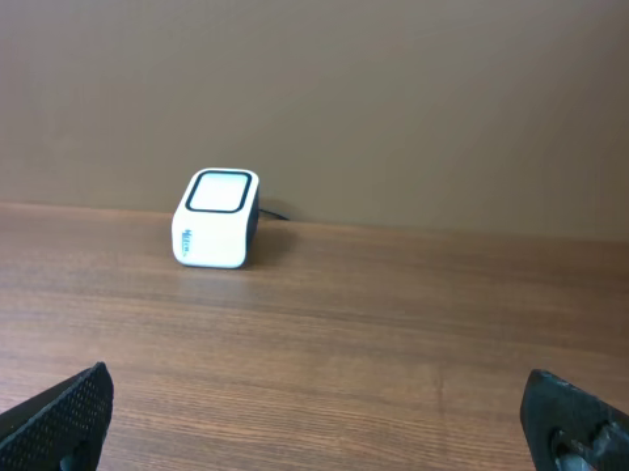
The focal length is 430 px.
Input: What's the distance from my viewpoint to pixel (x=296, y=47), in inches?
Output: approximately 21.3 inches
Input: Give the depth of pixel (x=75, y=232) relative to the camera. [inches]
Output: approximately 23.4 inches
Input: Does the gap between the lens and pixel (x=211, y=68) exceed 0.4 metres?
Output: yes
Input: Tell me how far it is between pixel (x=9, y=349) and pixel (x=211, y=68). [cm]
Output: approximately 39.8 centimetres
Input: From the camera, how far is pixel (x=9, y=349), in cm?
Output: approximately 37.8 centimetres
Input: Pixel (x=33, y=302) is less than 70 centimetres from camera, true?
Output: yes
